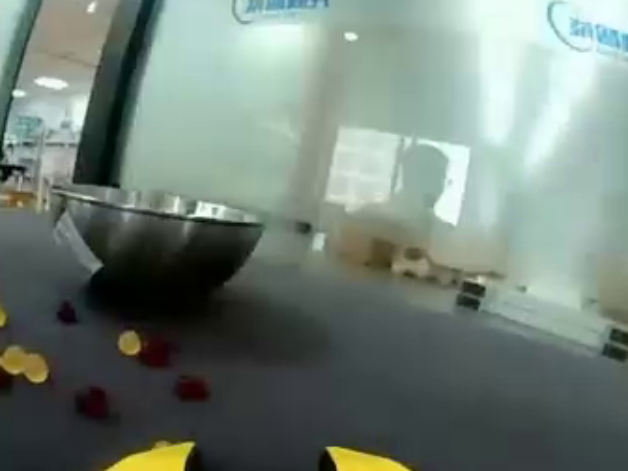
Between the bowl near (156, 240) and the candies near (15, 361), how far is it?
Estimated: 0.132 m.
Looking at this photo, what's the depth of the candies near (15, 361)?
Close to 0.152 m.
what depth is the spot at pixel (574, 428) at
I'd say 0.234 m.
